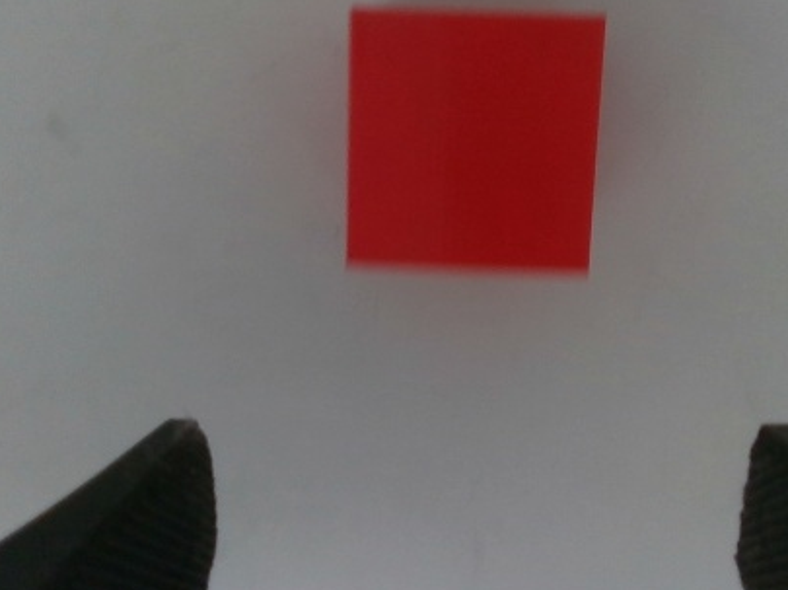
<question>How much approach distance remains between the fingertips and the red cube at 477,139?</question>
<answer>0.069 m.</answer>
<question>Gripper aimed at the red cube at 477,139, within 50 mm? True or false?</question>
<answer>True.</answer>
